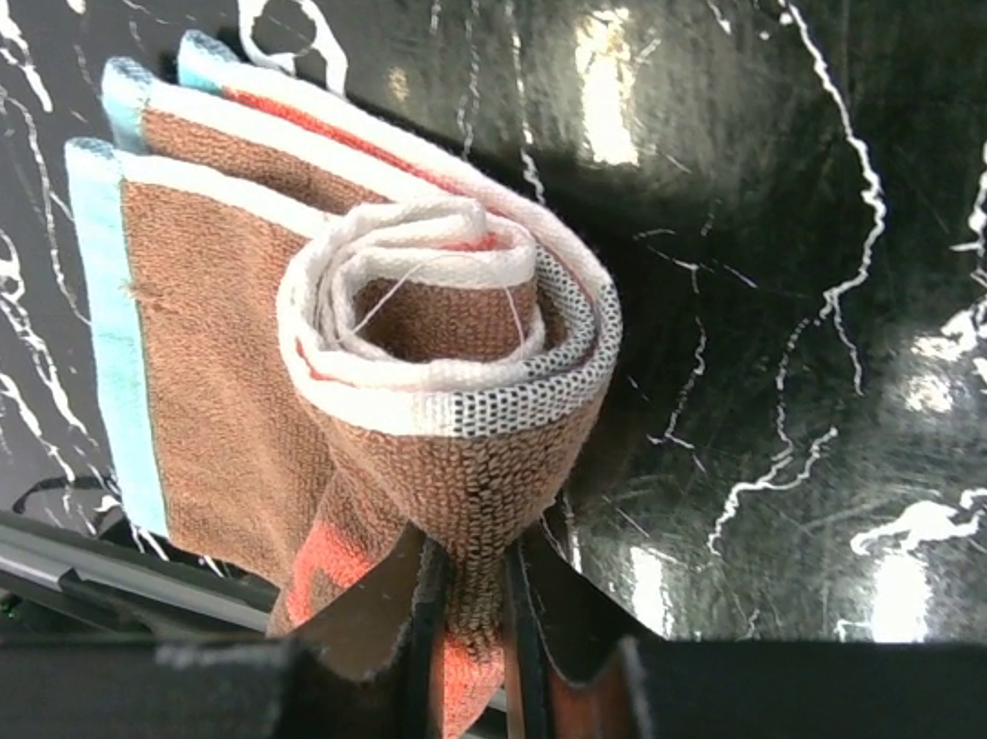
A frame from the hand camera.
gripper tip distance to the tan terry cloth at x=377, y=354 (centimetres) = 5.1
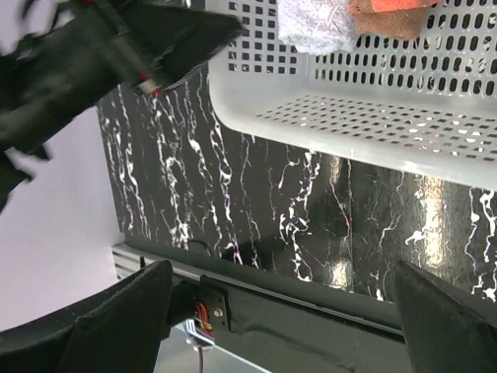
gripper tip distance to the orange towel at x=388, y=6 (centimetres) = 22.5
